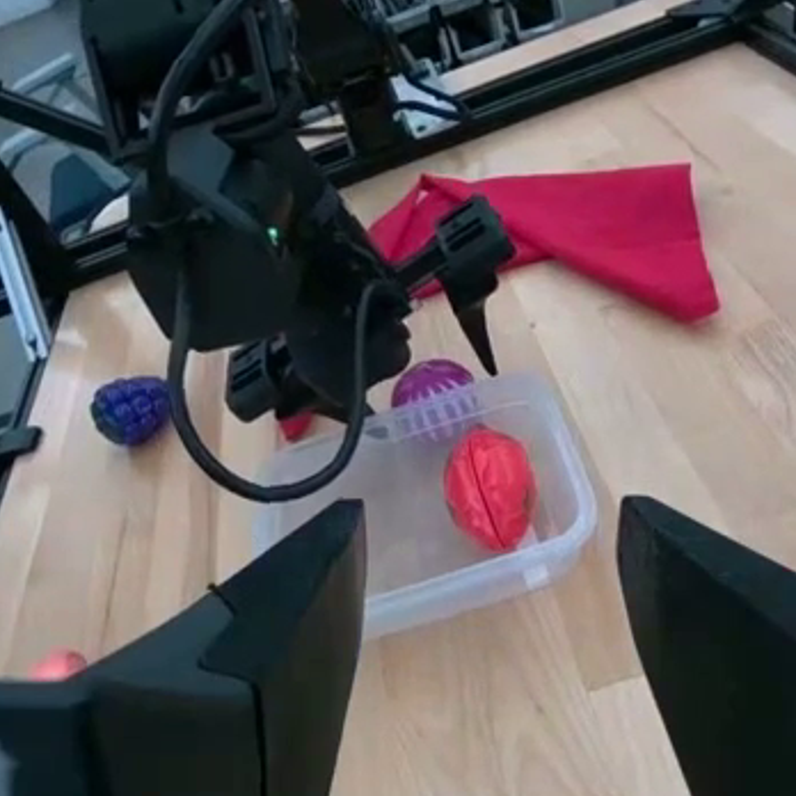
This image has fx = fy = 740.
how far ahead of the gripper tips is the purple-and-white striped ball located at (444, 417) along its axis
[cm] The purple-and-white striped ball located at (444, 417): 30.0 cm.
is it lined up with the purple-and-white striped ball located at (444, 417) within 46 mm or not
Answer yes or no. no
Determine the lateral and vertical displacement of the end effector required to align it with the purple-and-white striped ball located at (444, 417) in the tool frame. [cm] Go 0.3 cm to the right and 10.4 cm down.
